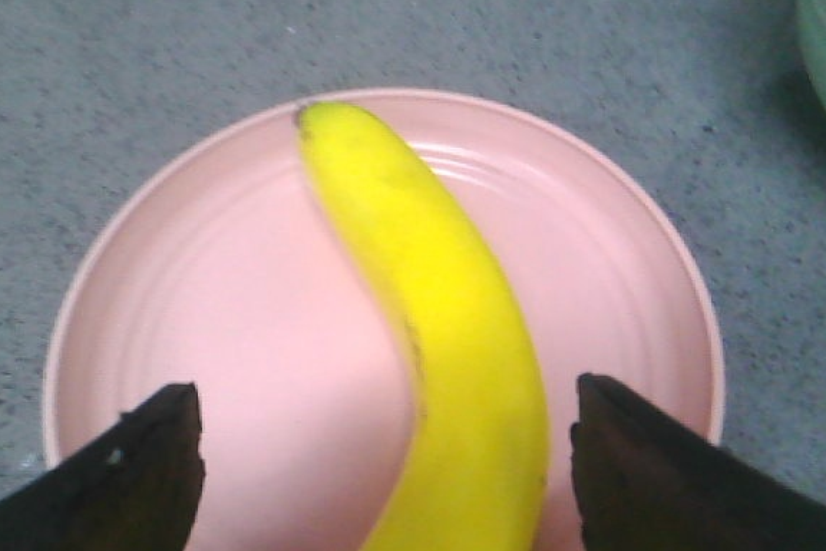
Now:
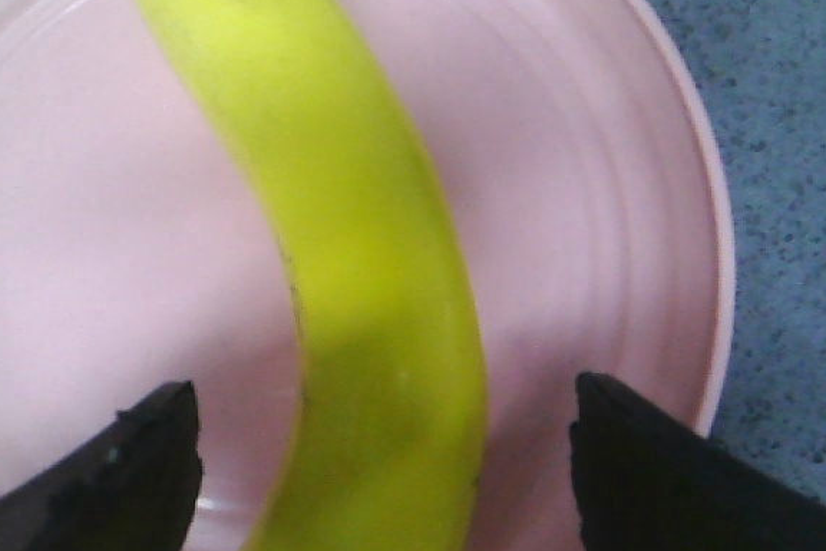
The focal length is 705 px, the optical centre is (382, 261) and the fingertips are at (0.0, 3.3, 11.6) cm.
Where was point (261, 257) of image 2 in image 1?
[381, 354]
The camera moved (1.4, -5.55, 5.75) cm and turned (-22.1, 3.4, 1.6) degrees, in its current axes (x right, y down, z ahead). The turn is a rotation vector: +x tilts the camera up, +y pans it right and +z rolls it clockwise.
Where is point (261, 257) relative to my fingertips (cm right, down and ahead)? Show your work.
Same point in image 1: (381, 354)
Lens distortion: small
Without the rotation = (381, 354) rotated by (22.1, -3.4, -1.6) degrees = (337, 78)
Disparity in y = 78 - 257 = -179 px
Pixels from centre = 78 - 261 = -183 px
Depth = (focal length * move down - pixels from centre * move ahead) / disparity = (705 * (-5.55) - (-183) * 5.75) / (-179) = (-3912.75 - (-1052.25)) / (-179) = -2860.5 / (-179) = 16.0 cm
Right of the camera = (x - centre x) * depth / focal length = (261 - 382) * 16.0 / 705 = -2.7 cm
Down from the camera = (y - centre y) * depth / focal length = (257 - 261) * 16.0 / 705 = -0.1 cm
Offset = (right, down, depth) - fingertips = (-2.7, -0.1, 16.0) - (0.0, 3.3, 11.6) = (-2.7, -3.4, 4.4) cm
If I closed now, would that point be between the fingertips? no
